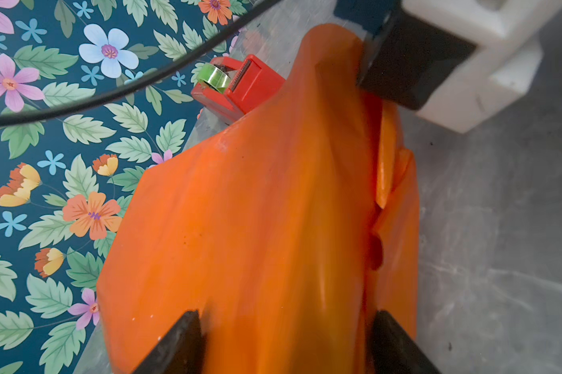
Distance between end-effector fingertips and the paper at x=273, y=222?
A. 1.4 inches B. 0.1 inches C. 0.3 inches D. 0.7 inches

A.

